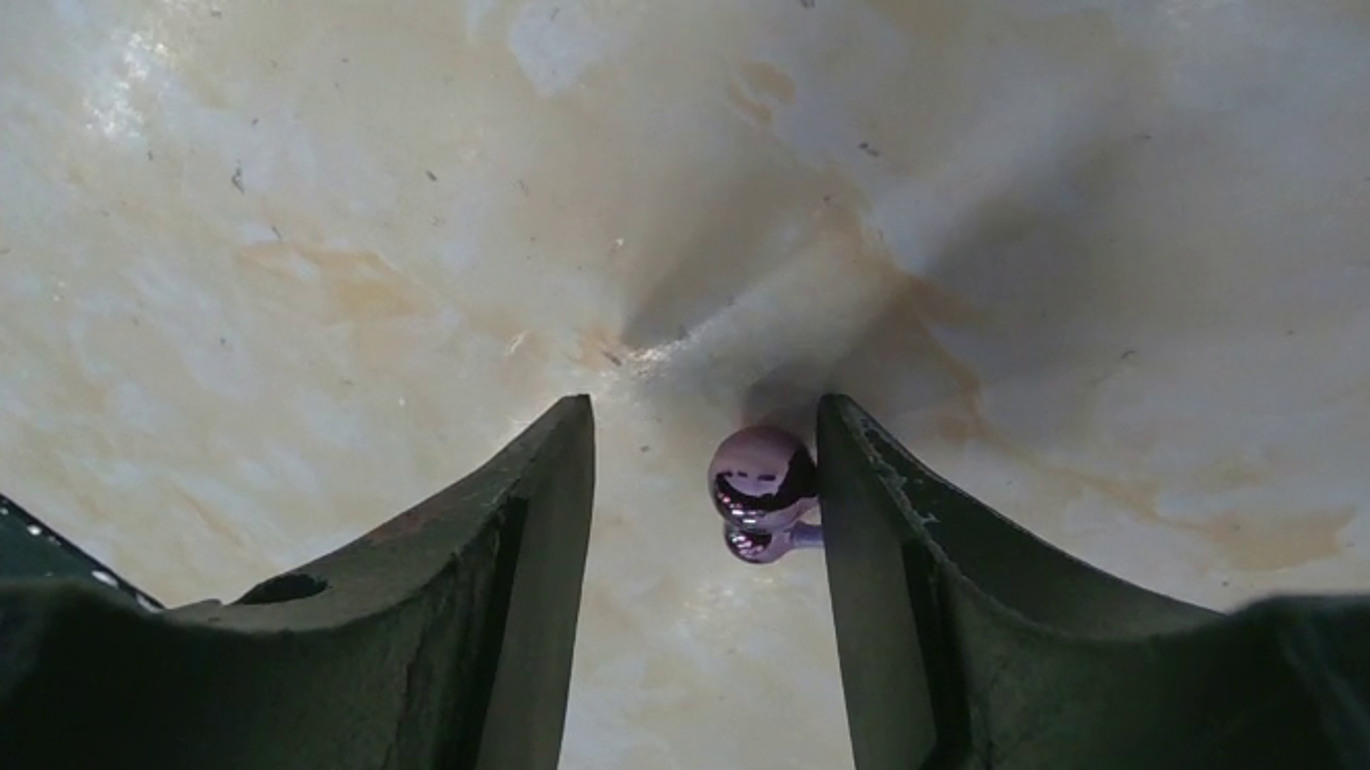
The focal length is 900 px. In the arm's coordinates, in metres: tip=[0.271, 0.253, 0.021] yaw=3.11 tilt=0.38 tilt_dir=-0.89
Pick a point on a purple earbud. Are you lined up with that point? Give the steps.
Purple earbud: pixel (764, 465)
Going straight down, the gripper lands at: (717, 384)
Offset right in the picture ~ 0.010 m
Offset up in the picture ~ -0.010 m
Picture right, in the arm's axes = (cos(yaw), sin(yaw)) = (cos(3.11), sin(3.11)) = (-1.000, 0.032)
Picture up, in the arm's axes = (-sin(yaw), cos(yaw)) = (-0.032, -1.000)
Move = offset right * picture right + offset up * picture up = 0.010 * (-1.000, 0.032) + (-0.010) * (-0.032, -1.000) = (-0.010, 0.010) m
Goal = tip + move = (0.271, 0.253) + (-0.010, 0.010) = (0.261, 0.263) m
Length of the move = sqrt((-0.010)**2 + 0.010**2) = 0.014 m
Lined up (within 0.02 m)? 0.014 < 0.02, so yes
